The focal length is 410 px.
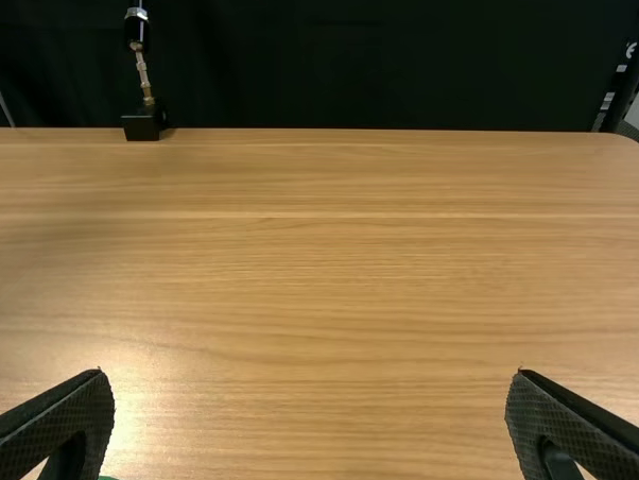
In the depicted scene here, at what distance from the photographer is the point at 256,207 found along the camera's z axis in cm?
42.9

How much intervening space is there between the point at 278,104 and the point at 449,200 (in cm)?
45.4

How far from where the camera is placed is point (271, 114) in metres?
0.794

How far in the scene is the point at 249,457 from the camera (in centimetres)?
22.2

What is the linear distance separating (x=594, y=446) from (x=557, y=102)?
0.914 m

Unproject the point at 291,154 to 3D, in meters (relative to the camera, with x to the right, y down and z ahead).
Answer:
(-0.036, -0.110, 0.533)

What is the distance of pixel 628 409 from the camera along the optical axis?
0.253 meters

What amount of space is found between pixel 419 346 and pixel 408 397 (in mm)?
43

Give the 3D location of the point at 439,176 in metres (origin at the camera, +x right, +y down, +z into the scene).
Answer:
(0.143, -0.075, 0.494)

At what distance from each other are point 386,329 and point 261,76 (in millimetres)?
602

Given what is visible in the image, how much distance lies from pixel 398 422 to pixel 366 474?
1.45 inches

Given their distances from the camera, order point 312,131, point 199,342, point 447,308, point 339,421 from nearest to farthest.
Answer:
point 339,421, point 199,342, point 447,308, point 312,131

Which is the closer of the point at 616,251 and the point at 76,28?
the point at 616,251

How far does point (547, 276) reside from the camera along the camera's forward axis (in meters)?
0.351

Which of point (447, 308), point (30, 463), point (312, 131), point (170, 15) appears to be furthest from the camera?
point (170, 15)

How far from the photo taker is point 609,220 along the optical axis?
42.5cm

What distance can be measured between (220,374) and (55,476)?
0.190 meters

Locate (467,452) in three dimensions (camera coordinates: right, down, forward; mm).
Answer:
(82, 118, 228)

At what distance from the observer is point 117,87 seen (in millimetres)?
755

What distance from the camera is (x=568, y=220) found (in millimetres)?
423

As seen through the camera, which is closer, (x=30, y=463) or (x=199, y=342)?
(x=30, y=463)

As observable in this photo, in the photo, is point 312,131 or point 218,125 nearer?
point 312,131

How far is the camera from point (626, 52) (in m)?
0.767
